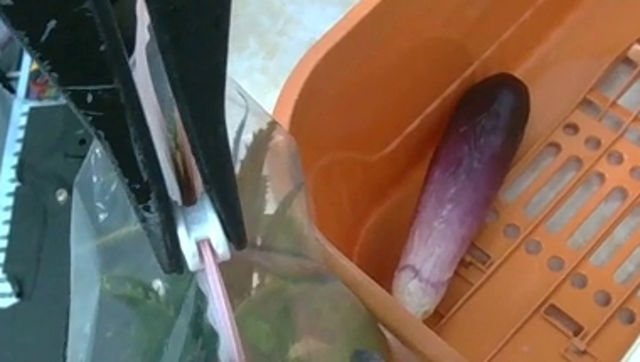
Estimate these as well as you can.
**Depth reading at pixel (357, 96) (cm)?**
35.6 cm.

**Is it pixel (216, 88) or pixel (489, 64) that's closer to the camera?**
Pixel (216, 88) is nearer.

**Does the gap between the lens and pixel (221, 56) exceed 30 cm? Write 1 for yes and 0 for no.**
0

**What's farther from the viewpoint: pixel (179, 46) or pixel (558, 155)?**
I think pixel (558, 155).

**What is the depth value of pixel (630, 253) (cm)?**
About 41.3 cm from the camera.

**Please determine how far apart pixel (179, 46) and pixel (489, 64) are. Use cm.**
About 34.9 cm.

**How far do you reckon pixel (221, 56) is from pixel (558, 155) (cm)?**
It's about 35.7 cm.

